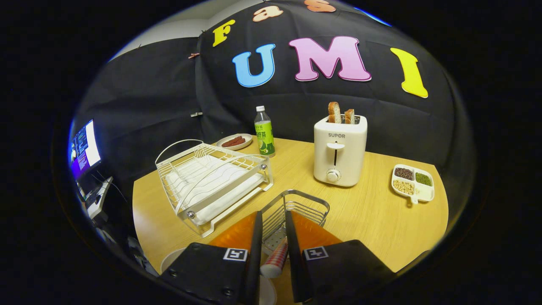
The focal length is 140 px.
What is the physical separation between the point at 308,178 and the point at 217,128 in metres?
0.925

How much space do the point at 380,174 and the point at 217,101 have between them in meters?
1.090

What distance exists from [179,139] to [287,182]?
0.971 m

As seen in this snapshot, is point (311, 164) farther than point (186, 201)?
Yes

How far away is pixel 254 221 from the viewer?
11.6 cm

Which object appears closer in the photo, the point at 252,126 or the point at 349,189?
the point at 349,189

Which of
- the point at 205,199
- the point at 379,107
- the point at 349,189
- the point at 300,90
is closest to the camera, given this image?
the point at 205,199

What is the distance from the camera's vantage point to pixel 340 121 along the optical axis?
0.357m

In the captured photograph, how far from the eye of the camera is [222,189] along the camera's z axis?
23.6 cm

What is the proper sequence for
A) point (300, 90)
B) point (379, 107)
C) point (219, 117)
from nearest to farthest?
point (379, 107), point (300, 90), point (219, 117)

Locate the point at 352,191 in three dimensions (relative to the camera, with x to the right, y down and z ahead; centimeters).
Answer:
(18.2, 9.1, 28.5)

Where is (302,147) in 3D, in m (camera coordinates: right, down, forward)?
(0.111, -0.050, 0.569)

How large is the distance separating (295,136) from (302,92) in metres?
0.264

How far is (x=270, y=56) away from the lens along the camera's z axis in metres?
0.532

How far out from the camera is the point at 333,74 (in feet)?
1.474

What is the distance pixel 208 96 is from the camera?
90.6 centimetres

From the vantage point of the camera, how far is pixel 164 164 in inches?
17.08

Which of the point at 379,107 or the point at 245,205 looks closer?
the point at 245,205

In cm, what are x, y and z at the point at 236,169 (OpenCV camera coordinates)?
(-12.8, 4.3, 44.0)

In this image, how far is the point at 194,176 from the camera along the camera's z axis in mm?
431

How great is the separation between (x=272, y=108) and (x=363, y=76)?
502mm

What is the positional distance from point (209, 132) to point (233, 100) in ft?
1.300

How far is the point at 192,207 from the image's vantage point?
0.189 metres
